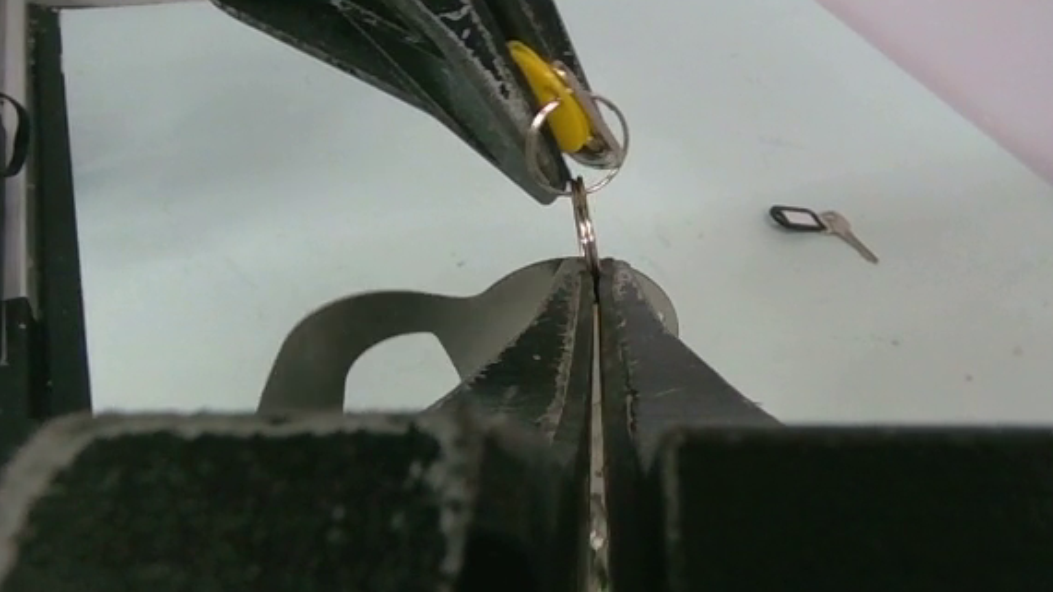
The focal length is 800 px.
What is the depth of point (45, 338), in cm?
39.2
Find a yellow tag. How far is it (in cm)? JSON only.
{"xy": [568, 122], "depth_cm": 13.3}
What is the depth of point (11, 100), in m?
0.462
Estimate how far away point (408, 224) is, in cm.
49.5
